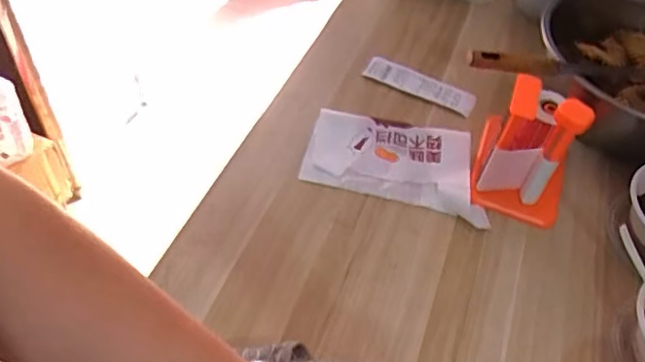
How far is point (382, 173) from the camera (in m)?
0.750
